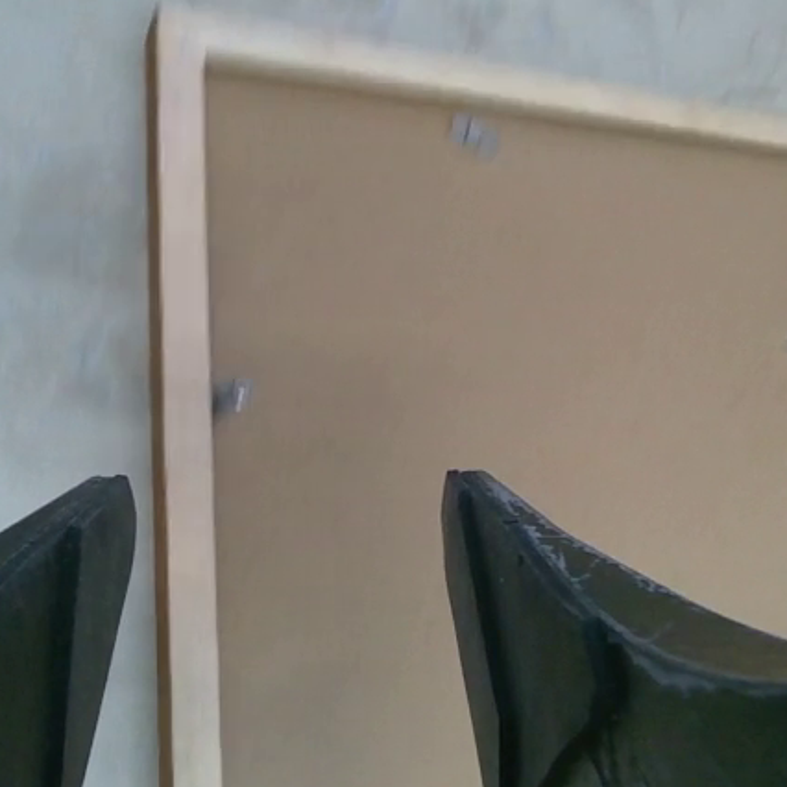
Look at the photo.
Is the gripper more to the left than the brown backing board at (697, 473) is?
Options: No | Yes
Yes
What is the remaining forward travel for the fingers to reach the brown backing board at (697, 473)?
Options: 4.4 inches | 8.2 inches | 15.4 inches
4.4 inches
